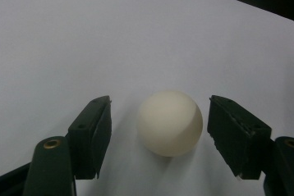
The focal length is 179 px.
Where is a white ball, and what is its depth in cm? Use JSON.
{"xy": [169, 123], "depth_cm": 8.1}
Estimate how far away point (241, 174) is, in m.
0.07
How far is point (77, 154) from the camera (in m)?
0.06
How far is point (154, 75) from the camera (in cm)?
16.0
